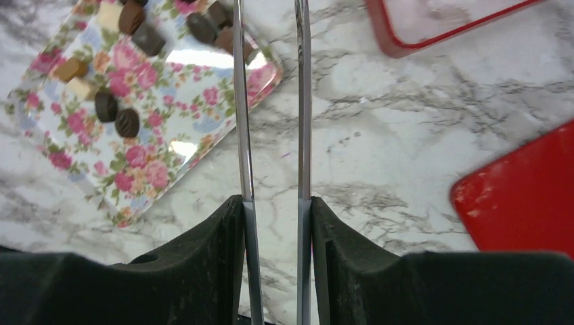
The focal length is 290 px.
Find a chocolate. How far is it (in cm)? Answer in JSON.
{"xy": [126, 118], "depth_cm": 33.7}
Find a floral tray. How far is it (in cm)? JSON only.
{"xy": [174, 84], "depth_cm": 33.5}
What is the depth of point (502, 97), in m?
0.299
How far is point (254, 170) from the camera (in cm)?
35.0
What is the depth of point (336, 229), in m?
0.098
